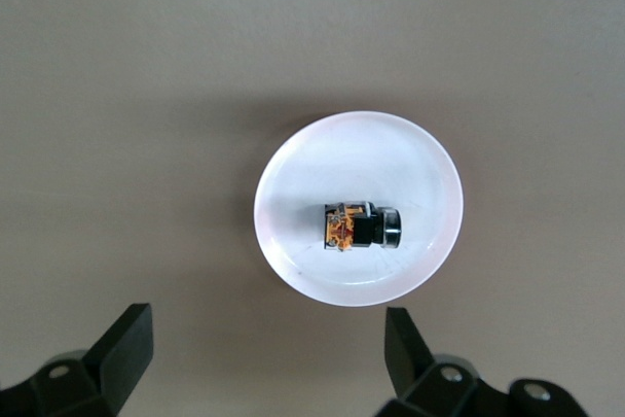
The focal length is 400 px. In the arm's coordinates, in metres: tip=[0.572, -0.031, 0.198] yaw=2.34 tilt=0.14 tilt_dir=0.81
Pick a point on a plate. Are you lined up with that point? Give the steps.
Plate: pixel (374, 157)
Going straight down, the gripper lands at: (282, 184)
Gap right in the picture ≈ 0.081 m
Gap up in the picture ≈ 0.023 m
Picture right, in the arm's axes = (cos(yaw), sin(yaw)) = (cos(2.34), sin(2.34)) = (-0.696, 0.718)
Picture up, in the arm's axes = (-sin(yaw), cos(yaw)) = (-0.718, -0.696)
Move = gap right * picture right + gap up * picture up = 0.081 * (-0.696, 0.718) + 0.023 * (-0.718, -0.696) = (-0.073, 0.042) m
New position = tip + move = (0.572, -0.031) + (-0.073, 0.042) = (0.499, 0.011) m
Distance to move = sqrt((-0.073)^2 + 0.042^2) = 0.084 m
Lined up (within 0.02 m)? 0.084 >= 0.02, so no
